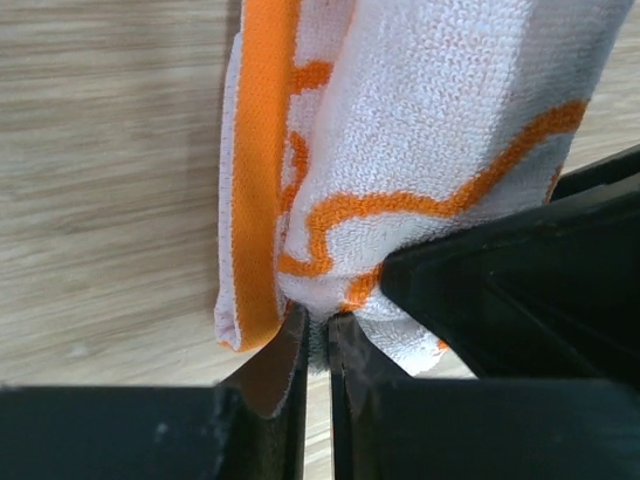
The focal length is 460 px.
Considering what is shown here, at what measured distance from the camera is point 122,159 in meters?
0.128

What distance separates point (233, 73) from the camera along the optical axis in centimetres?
12.6

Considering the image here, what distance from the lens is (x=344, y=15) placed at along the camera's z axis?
0.117m

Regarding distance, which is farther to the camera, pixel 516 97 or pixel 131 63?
pixel 131 63

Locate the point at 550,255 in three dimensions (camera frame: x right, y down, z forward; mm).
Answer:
(46, 3, 91)

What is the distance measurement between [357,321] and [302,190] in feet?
0.133

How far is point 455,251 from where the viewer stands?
0.107 m

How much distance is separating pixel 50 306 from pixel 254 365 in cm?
7.6

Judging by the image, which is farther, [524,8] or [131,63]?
[131,63]

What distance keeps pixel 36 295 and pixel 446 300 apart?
0.113m

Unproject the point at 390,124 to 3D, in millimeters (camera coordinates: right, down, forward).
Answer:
(16, -26, 106)

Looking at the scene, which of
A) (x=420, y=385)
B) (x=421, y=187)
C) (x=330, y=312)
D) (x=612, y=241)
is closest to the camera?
(x=420, y=385)

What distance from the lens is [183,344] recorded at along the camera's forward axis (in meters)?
0.154

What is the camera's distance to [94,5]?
11.4 centimetres

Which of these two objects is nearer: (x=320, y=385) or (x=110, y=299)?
(x=110, y=299)

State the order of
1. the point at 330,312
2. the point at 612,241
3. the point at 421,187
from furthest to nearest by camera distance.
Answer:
1. the point at 330,312
2. the point at 421,187
3. the point at 612,241

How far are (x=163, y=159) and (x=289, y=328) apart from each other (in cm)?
6.0

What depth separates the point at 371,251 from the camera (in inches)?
4.82

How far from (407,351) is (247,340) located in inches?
2.01

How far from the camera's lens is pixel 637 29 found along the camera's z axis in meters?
0.191

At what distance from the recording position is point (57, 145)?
0.394 ft

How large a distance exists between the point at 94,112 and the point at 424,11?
85 millimetres

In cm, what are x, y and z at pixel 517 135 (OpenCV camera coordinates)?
(4.5, -2.4, 10.4)
